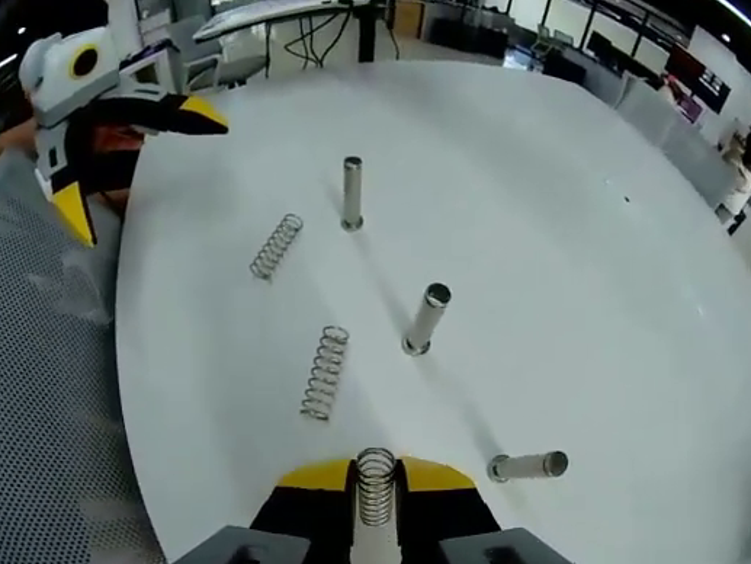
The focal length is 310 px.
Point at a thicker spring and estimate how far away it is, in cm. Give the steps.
Location: (334, 337)
Edge pixels: (313, 418), (338, 327)
Size in the image = √((338 - 313)² + (418 - 327)²) = 94 px
Actual size ≈ 5.7 cm
Distance = focal length · actual size / size in the image = 310 · 5.7 / 94 = 18.8 cm
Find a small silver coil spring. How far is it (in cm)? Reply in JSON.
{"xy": [268, 259], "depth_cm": 21.1}
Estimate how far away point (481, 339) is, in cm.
18.8
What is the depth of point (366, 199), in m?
0.242
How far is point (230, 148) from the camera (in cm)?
28.4
